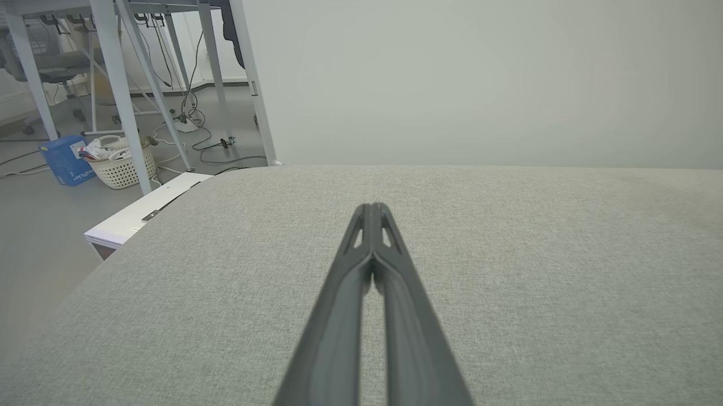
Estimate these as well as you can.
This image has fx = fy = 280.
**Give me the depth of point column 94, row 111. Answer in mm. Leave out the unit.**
1878

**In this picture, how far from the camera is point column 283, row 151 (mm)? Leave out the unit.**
760

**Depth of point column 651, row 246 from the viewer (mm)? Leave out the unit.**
268

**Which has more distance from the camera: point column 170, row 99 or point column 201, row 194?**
point column 170, row 99

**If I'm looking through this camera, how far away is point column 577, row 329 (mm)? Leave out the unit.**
206

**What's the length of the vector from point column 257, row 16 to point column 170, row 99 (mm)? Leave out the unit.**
2379

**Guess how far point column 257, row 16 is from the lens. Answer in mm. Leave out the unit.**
576

